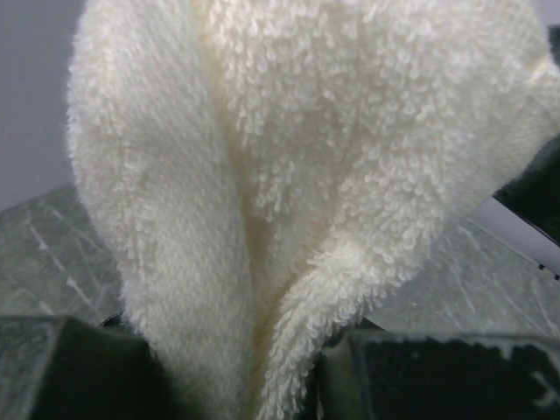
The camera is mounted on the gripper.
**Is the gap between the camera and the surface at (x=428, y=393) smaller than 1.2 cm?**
no

